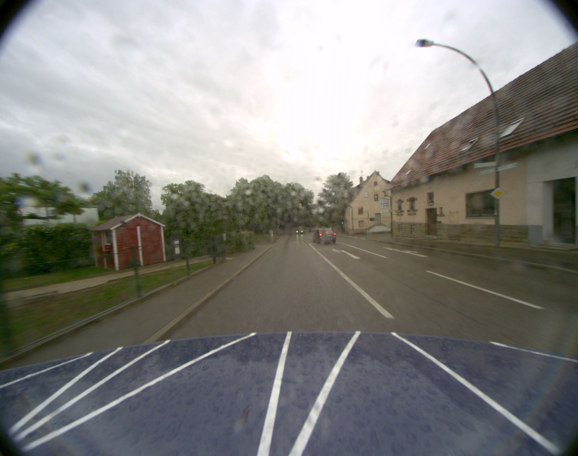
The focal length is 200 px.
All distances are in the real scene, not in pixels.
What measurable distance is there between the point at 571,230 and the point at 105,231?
19.6 meters

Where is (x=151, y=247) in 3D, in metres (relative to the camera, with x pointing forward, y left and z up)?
(9.02, 6.14, -0.75)

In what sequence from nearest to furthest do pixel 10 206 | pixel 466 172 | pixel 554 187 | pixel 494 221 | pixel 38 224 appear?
pixel 10 206, pixel 38 224, pixel 554 187, pixel 494 221, pixel 466 172

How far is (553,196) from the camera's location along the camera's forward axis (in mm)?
9186

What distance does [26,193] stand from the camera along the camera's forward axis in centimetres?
472

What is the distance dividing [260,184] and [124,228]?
4863 centimetres

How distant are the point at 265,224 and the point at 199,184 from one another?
1329 inches

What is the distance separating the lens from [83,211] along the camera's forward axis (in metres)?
5.39

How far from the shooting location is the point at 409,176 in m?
18.8

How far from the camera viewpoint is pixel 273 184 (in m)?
55.3

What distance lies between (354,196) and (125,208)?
46.0m

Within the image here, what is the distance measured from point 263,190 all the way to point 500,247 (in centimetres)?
4970

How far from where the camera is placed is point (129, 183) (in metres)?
41.2

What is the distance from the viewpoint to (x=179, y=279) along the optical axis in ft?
22.0

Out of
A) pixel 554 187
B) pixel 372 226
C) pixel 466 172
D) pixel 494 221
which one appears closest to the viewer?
pixel 554 187

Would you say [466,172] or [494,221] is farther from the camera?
[466,172]

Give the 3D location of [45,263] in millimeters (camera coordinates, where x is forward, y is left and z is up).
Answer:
(8358, 10058, -1372)

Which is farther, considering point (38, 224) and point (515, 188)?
point (515, 188)

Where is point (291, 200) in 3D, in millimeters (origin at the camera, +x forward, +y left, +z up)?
(56029, -433, 8093)

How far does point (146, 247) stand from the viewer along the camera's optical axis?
28.9 feet

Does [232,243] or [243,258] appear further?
[232,243]

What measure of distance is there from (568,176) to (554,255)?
3.14 meters

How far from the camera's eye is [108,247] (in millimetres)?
8035
